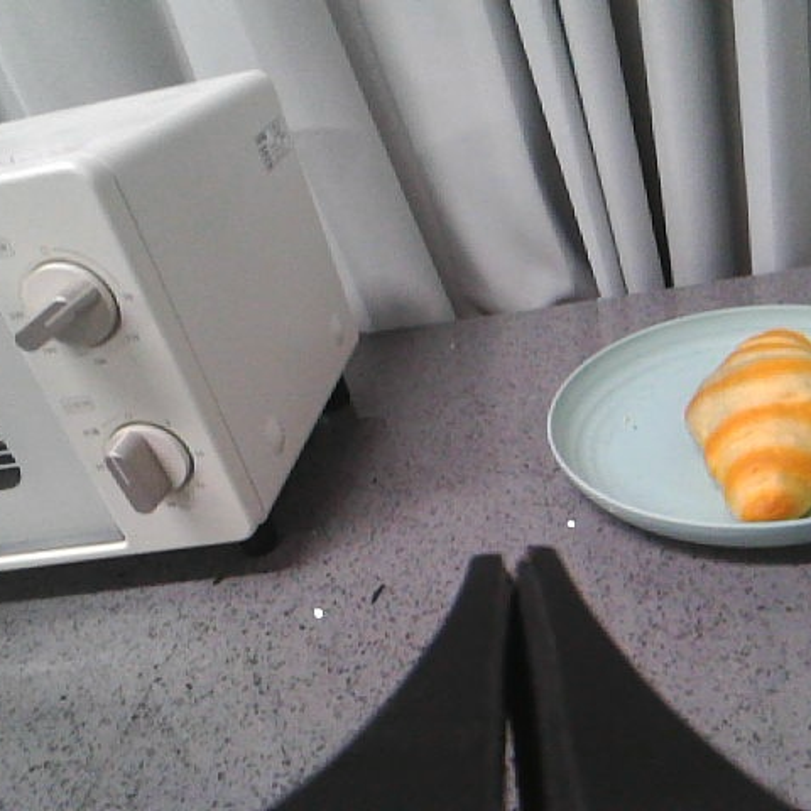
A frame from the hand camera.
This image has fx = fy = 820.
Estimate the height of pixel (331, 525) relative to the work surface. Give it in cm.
Its height is 0.0 centimetres.
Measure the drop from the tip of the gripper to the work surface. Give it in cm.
The tips are 16.3 centimetres up.
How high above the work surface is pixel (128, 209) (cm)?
It's 18.4 centimetres up.
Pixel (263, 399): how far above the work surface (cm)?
It's 7.5 centimetres up.
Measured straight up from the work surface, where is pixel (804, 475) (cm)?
Its height is 2.7 centimetres.
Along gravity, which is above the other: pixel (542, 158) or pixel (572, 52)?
It's pixel (572, 52).
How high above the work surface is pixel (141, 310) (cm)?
It's 14.7 centimetres up.
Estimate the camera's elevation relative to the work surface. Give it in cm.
The camera is at 24.5 centimetres.
